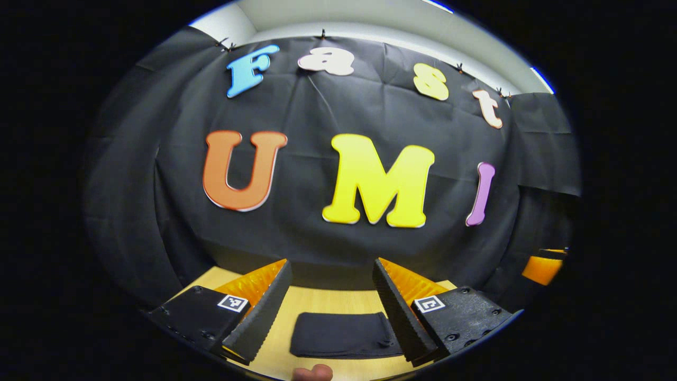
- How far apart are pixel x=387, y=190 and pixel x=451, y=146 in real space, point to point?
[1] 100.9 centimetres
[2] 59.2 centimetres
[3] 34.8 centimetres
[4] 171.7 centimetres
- [3]
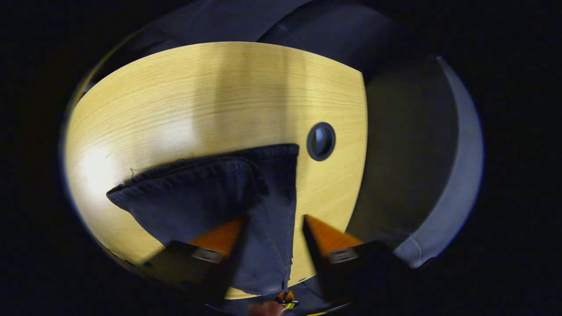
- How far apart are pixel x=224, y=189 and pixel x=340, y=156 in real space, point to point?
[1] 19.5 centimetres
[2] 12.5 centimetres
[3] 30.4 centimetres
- [1]
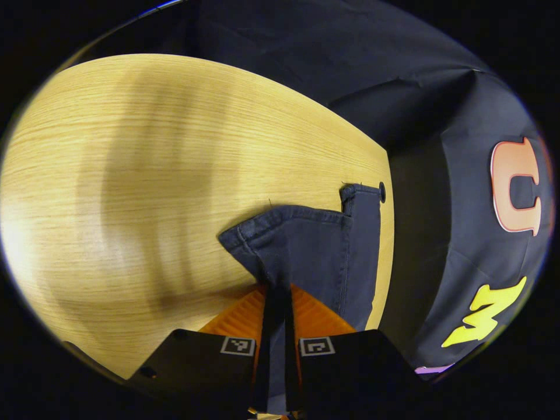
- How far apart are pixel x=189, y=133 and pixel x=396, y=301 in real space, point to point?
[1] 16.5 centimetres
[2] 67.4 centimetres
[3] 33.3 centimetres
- [2]
